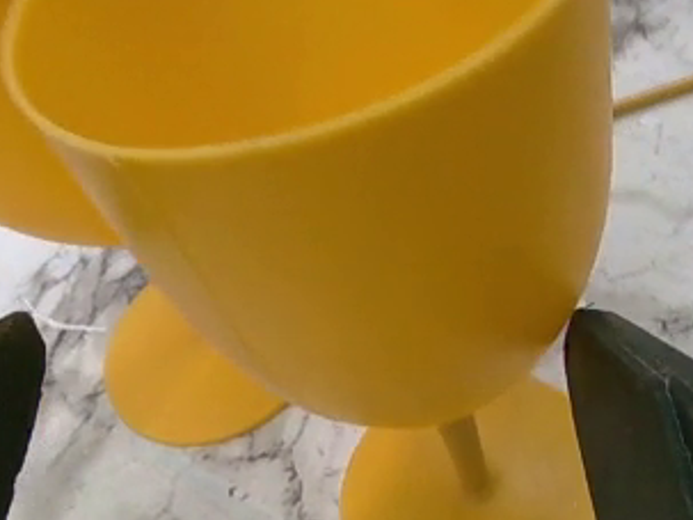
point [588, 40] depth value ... 10.5 centimetres
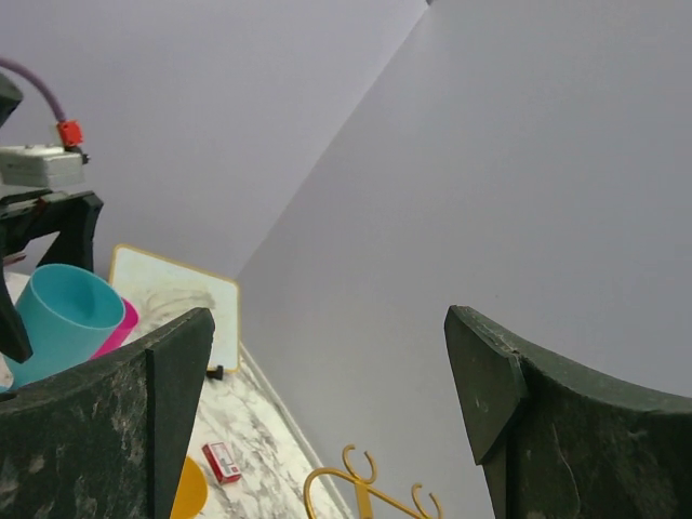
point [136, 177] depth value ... 83.1 centimetres
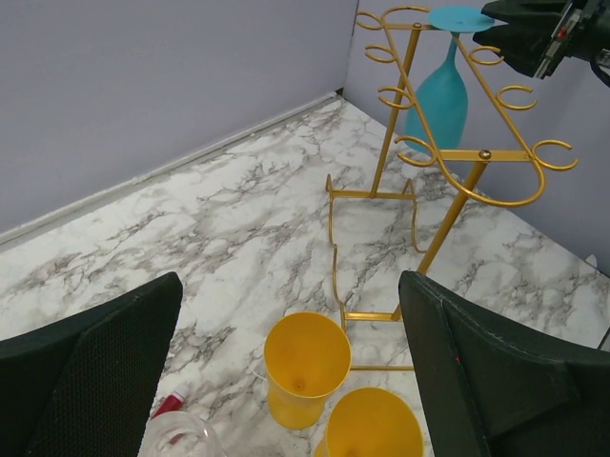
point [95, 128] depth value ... 59.2 centimetres
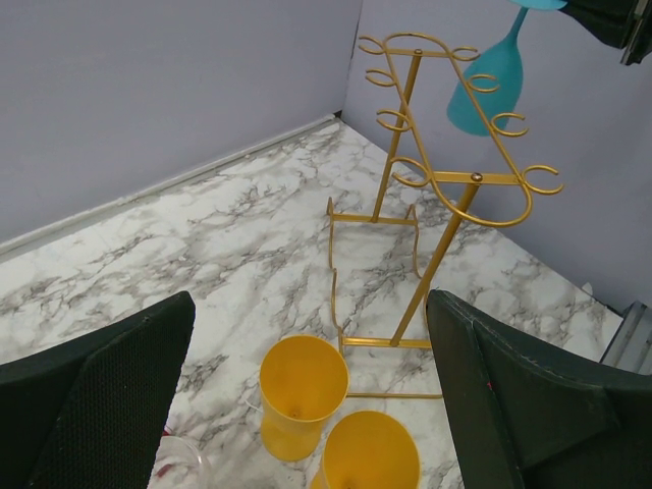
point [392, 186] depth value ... 82.9 centimetres
